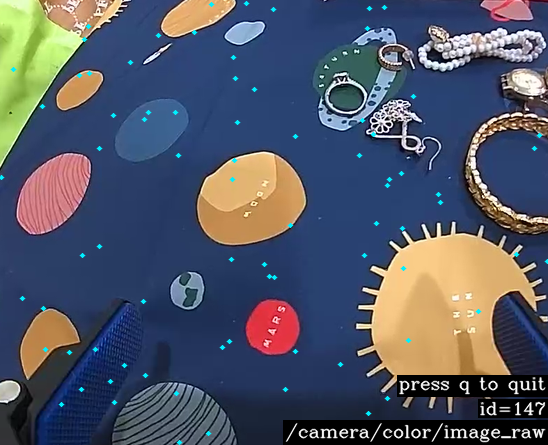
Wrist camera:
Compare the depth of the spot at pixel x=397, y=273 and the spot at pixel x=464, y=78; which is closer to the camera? spot at pixel x=397, y=273
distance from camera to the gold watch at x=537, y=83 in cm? 17.3
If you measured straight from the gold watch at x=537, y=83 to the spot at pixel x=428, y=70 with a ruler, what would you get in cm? 5.8
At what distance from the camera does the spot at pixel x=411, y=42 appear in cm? 21.0
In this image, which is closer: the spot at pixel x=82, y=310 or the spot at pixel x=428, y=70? spot at pixel x=82, y=310
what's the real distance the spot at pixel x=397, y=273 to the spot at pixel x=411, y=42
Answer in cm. 13.4
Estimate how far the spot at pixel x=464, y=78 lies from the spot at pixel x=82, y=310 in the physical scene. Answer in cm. 20.9
